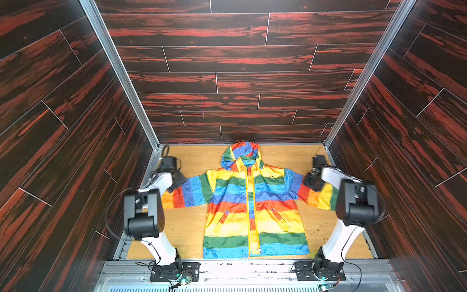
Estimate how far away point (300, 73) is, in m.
0.879
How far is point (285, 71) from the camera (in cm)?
86.0
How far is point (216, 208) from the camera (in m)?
0.927
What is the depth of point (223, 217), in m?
0.903
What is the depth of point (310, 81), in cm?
91.1
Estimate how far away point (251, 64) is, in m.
0.848
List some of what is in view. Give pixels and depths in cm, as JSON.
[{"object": "aluminium front rail", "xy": [386, 276], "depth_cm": 74.6}]
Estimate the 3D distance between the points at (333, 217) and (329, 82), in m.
0.689
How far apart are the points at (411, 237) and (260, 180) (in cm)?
64.8
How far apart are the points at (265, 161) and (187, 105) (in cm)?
58.2
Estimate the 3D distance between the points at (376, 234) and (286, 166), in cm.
54.0
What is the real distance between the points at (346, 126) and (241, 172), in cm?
67.9
